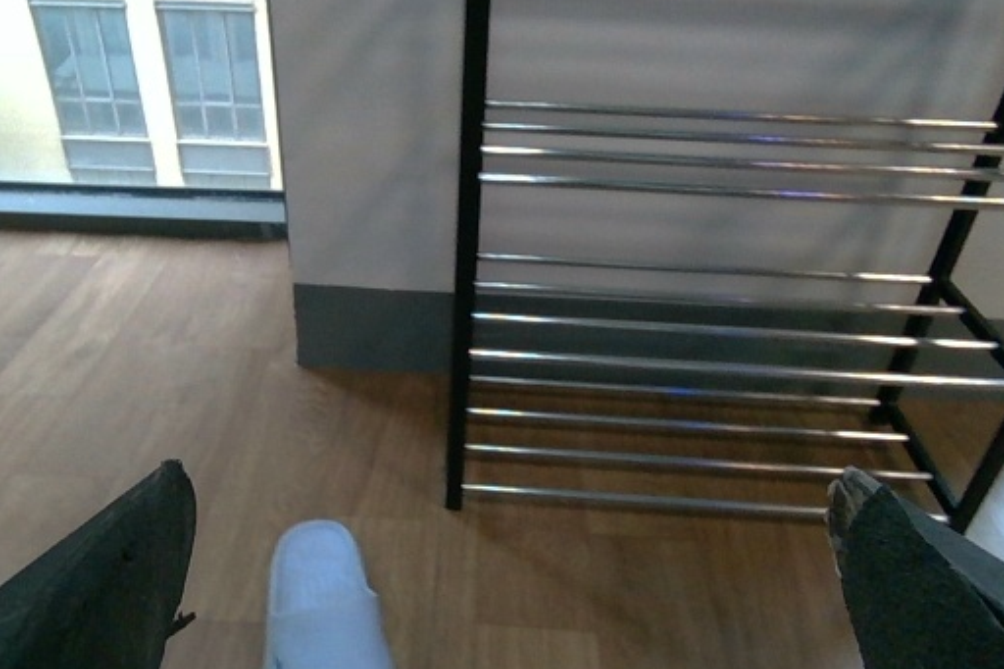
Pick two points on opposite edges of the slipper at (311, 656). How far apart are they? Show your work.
Physical size ≈ 9.2 cm
Opposite edges: (266, 663), (384, 645)
Size in pixels = √((384 - 266)² + (663 - 645)²) = 119 px
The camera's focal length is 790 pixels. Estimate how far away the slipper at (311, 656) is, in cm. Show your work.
Depth = focal length × physical size / size in pixels = 790 × 9.2 / 119 = 61.1 cm
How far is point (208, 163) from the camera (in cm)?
149.0
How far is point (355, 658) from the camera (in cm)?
60.0
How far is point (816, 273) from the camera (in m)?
0.834
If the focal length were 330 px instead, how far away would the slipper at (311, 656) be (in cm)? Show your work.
Depth = focal length × physical size / size in pixels = 330 × 9.2 / 119 = 25.5 cm
